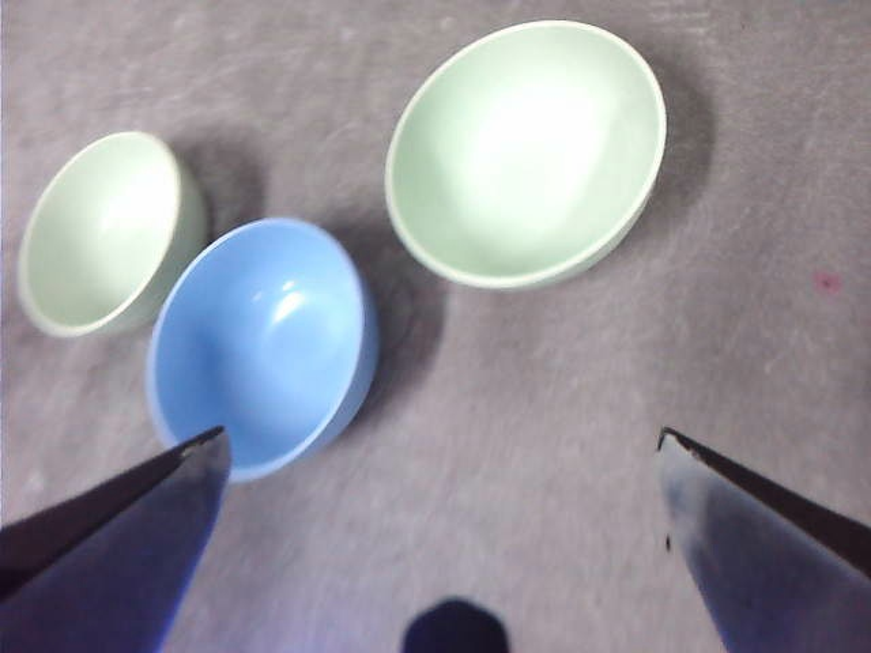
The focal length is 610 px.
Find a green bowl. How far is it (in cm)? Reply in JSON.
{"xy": [527, 146], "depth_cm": 34.6}
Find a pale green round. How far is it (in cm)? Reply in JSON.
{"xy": [116, 227], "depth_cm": 44.4}
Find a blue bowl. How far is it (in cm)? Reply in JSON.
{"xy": [264, 353], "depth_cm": 37.8}
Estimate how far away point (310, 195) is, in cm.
40.5
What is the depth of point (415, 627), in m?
0.306
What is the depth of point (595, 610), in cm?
27.7
